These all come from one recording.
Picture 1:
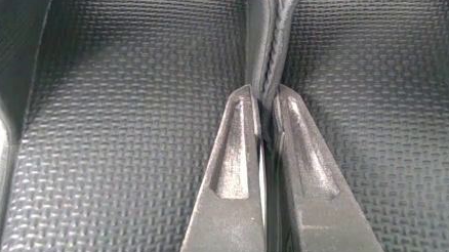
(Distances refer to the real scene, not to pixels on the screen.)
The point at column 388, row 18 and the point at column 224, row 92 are 8.5cm apart.
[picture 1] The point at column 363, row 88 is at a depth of 14.3cm.
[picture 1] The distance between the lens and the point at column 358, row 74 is 14.5cm.
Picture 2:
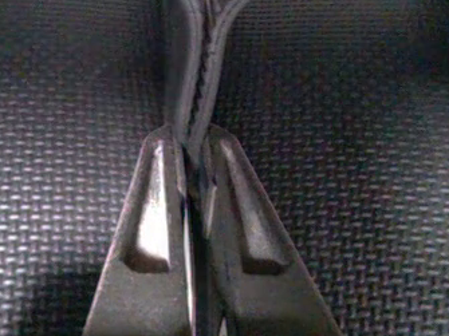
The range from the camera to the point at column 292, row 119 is 15.6cm.
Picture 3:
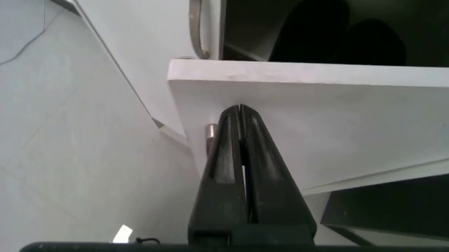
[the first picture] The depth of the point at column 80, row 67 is 14.8cm.
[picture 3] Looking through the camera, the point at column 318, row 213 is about 88.8cm away.
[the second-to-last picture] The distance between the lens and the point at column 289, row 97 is 16.0cm.
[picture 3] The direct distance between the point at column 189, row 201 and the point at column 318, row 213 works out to 50.3cm.
